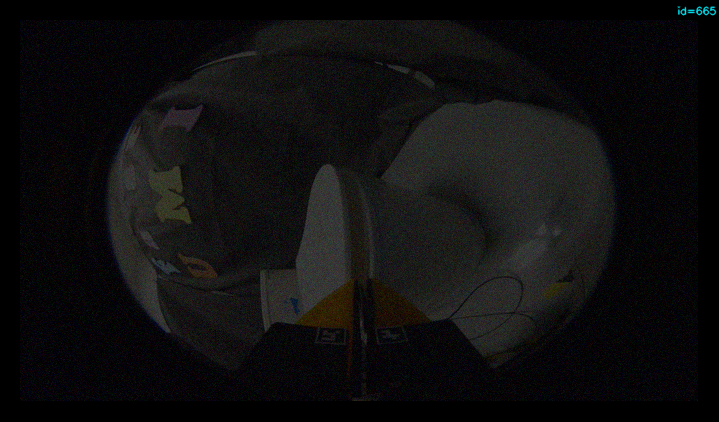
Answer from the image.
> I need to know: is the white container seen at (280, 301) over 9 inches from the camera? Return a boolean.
true
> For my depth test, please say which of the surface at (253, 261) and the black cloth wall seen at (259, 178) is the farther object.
the surface at (253, 261)
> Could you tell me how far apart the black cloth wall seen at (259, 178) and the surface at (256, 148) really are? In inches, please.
7.5 inches
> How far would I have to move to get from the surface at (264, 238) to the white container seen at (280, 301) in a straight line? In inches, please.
28.1 inches
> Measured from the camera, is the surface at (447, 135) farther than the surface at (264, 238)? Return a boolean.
false
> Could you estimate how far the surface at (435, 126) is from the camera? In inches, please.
24.7 inches
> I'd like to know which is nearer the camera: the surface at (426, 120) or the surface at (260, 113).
the surface at (260, 113)
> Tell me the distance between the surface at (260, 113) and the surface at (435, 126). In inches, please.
32.4 inches
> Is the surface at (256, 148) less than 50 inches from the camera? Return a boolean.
true
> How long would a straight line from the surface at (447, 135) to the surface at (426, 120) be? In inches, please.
8.8 inches
